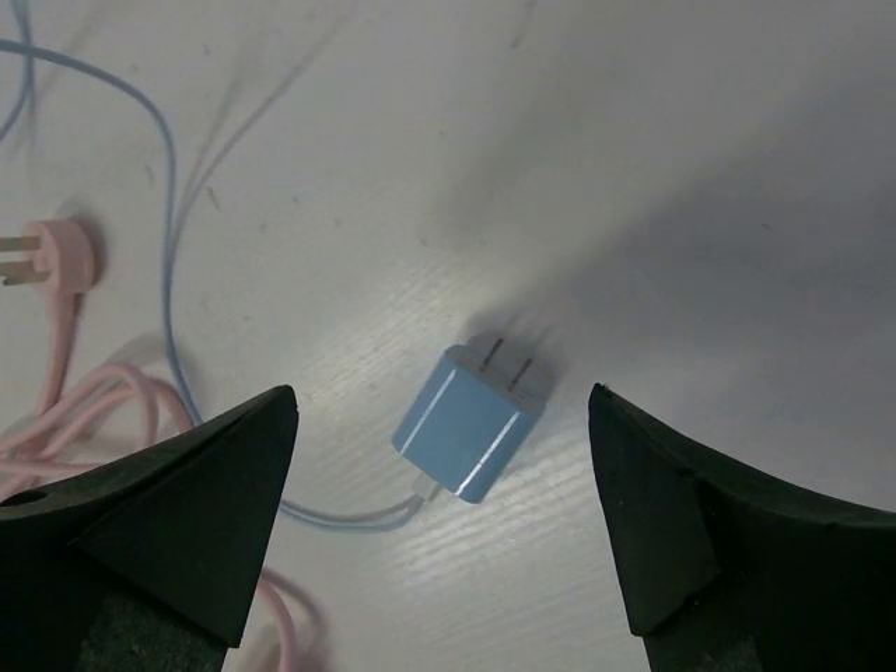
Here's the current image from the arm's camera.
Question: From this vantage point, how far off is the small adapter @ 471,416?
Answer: About 19 cm.

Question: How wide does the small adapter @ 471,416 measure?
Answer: About 4 cm.

